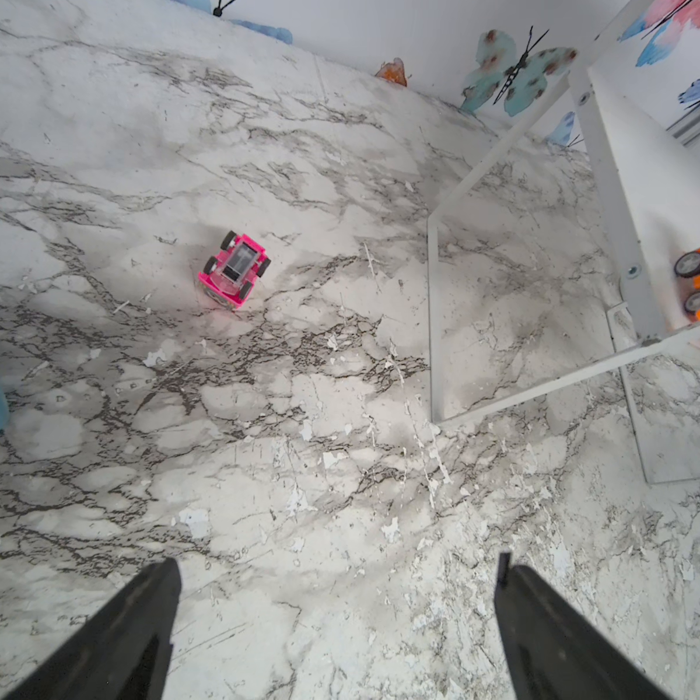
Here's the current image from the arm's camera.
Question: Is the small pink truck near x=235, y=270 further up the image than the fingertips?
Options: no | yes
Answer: yes

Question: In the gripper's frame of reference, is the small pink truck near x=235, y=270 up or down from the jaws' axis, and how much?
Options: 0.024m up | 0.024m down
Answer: 0.024m up

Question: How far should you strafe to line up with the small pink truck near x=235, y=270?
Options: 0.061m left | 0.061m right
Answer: 0.061m left

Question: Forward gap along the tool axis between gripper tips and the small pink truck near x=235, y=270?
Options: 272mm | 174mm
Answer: 174mm

